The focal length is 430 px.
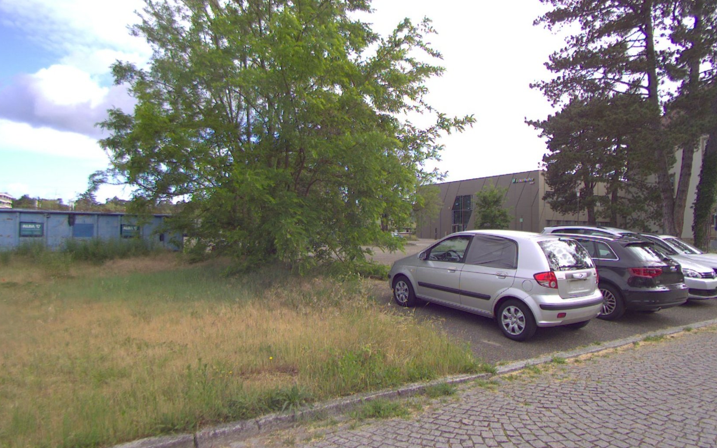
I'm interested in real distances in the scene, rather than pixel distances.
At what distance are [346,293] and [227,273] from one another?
3.50 metres

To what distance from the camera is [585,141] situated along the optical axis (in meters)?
26.6

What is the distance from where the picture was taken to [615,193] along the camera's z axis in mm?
45893

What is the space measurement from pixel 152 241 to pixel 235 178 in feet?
24.8

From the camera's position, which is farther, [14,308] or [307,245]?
[307,245]

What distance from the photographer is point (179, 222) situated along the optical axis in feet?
39.1

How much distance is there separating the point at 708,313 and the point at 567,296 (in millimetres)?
4646

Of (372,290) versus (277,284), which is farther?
(372,290)

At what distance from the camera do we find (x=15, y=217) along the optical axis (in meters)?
14.2

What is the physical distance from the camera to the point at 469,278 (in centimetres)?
671

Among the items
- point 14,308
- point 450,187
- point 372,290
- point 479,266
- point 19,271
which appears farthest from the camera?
point 450,187

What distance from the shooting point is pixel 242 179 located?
7.65 metres

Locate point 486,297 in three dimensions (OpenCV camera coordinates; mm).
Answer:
(1922, 1054, 6450)

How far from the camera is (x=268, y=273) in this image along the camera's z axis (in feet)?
30.4

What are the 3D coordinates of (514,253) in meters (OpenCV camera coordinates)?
(2.24, 0.40, 6.17)

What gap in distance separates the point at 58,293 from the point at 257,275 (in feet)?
12.2

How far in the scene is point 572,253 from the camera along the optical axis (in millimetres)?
6798

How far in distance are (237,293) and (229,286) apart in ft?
2.47

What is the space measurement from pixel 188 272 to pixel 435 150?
7300 mm

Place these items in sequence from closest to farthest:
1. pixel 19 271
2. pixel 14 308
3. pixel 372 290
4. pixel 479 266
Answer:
pixel 479 266
pixel 14 308
pixel 372 290
pixel 19 271

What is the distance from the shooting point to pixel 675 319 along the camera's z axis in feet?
25.2

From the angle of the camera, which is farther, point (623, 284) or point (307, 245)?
point (307, 245)

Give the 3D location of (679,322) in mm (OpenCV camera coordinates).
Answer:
(5530, 1631, 7445)
